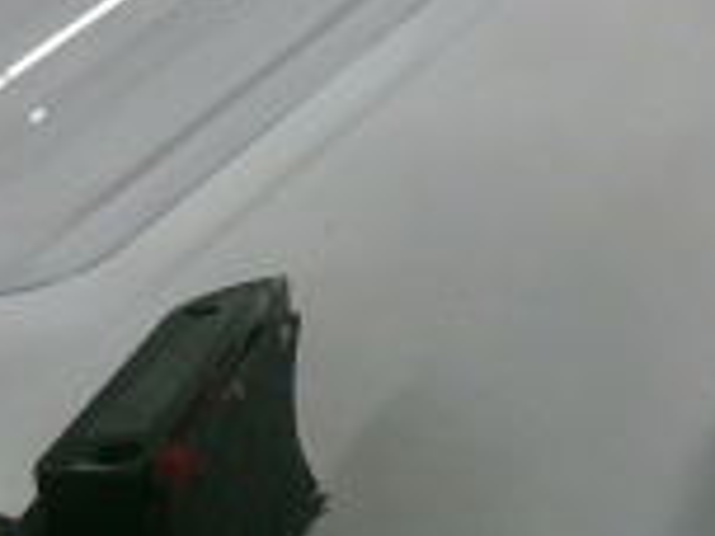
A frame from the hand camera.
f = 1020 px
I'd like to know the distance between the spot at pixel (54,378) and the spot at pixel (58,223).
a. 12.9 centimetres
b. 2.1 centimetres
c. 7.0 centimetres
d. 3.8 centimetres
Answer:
b
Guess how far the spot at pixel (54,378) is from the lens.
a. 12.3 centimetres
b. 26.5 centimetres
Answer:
a
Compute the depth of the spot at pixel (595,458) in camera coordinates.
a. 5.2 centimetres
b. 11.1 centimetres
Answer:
b
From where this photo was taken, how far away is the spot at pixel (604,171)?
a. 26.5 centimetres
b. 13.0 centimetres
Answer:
b
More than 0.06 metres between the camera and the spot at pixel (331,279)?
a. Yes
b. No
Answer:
a
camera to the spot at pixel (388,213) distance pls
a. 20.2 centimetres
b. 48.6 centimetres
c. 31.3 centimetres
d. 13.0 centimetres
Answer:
d
